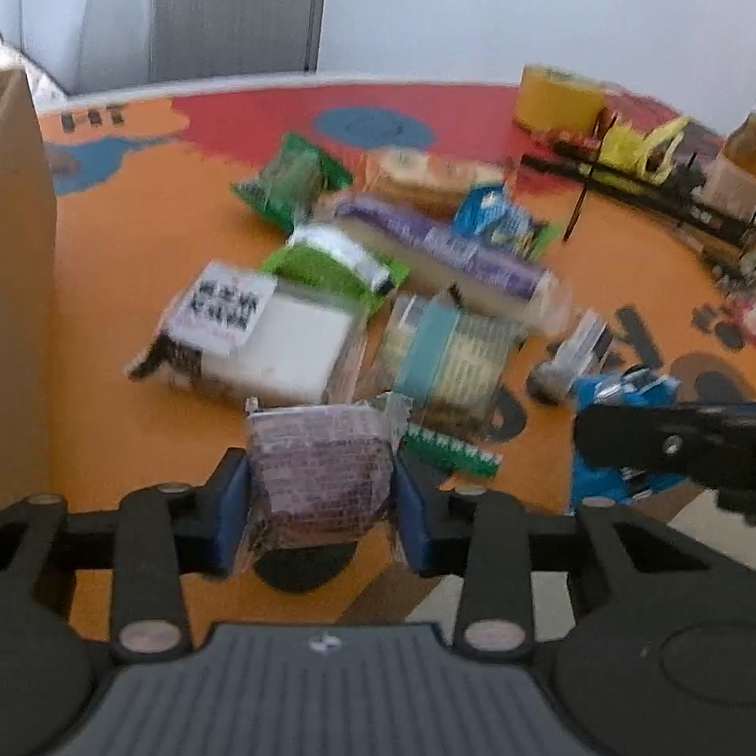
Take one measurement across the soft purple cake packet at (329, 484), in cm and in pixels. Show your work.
True size ≈ 3.4 cm
Edge pixels: (322, 405), (335, 544)
Size in pixels = √((335 − 322)² + (544 − 405)²) = 140 px
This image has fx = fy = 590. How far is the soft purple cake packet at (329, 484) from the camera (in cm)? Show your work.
Depth = focal length × true size ÷ size in pixels = 590 × 3.4 ÷ 140 = 14.3 cm
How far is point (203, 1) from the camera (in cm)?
168.2
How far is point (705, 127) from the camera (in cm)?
64.3
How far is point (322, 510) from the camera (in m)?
0.13
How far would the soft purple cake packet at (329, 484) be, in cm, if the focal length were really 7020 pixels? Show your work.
Depth = focal length × true size ÷ size in pixels = 7020 × 3.4 ÷ 140 = 170.5 cm
